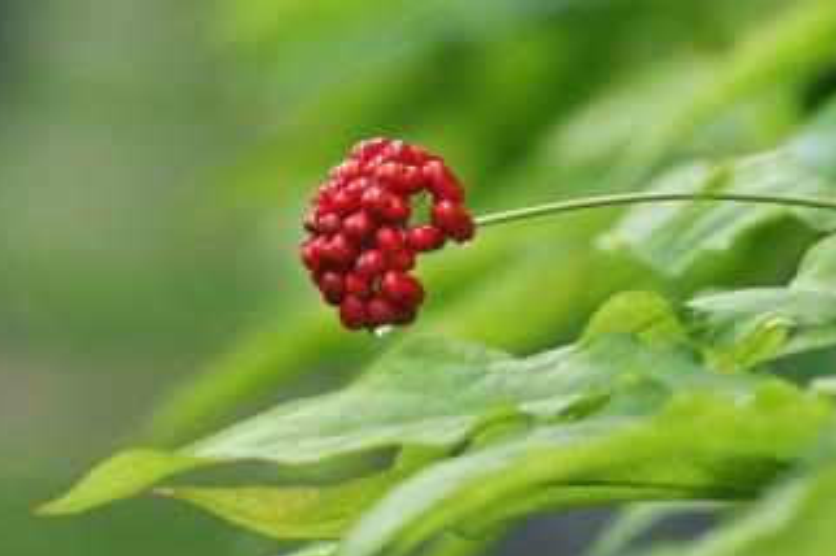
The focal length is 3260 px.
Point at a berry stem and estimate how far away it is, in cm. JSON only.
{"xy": [694, 196], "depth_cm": 65.7}
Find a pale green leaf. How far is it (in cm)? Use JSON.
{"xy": [598, 455], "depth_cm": 52.1}
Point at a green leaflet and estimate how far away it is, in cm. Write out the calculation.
Pixel: (408, 406)
Opposite edges: (40, 510), (684, 349)
Span in pixels = √((684 − 40)² + (510 − 349)²) = 664 px
True span ≈ 11.8 cm
Depth = focal length × true span ÷ span in pixels = 3260 × 11.8 ÷ 664 = 57.9 cm
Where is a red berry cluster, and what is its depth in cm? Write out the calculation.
Pixel: (380, 229)
Opposite edges: (344, 323), (416, 146)
Span in pixels = √((416 − 344)² + (323 − 146)²) = 191 px
True span ≈ 4.0 cm
Depth = focal length × true span ÷ span in pixels = 3260 × 4.0 ÷ 191 = 68.3 cm
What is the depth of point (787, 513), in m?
0.503
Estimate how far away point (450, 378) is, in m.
0.578
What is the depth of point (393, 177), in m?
0.682
